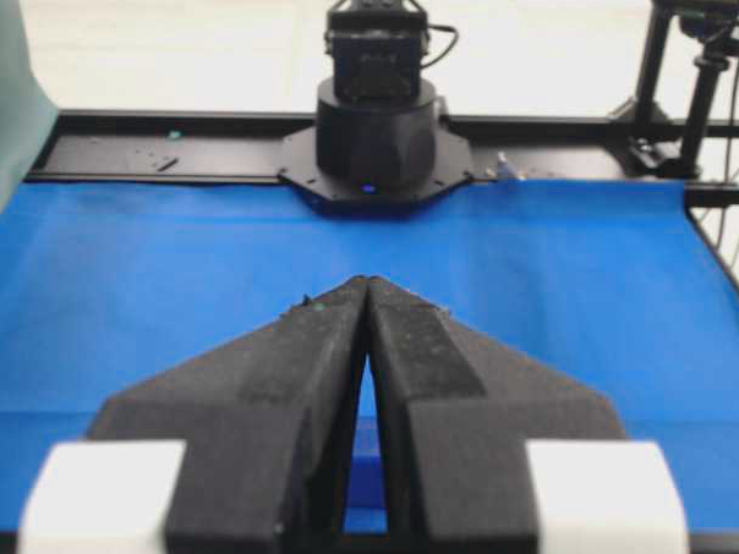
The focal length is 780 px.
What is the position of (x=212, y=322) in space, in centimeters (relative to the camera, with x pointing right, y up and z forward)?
(-12.8, -3.7, 63.4)

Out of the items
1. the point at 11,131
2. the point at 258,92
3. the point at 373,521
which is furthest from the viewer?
the point at 258,92

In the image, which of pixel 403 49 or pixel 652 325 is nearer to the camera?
pixel 652 325

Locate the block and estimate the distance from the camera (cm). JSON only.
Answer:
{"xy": [365, 469], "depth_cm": 46.3}

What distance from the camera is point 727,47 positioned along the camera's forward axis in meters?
0.746

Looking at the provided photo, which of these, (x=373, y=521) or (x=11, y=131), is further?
(x=11, y=131)

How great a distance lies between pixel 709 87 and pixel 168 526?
2.863 feet

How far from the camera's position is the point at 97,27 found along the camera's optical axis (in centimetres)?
300.6

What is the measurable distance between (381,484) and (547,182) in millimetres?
417

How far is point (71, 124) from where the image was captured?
0.937 m

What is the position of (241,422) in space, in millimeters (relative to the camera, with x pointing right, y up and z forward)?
(-15, -17, 91)

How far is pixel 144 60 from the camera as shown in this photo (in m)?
2.707

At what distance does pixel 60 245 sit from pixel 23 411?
22.2 centimetres

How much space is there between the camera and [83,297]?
0.658 meters

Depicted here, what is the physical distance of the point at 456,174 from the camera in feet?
2.594

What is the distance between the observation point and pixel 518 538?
0.078 meters

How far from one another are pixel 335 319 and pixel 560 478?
0.060 meters

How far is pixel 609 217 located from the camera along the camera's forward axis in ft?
2.534
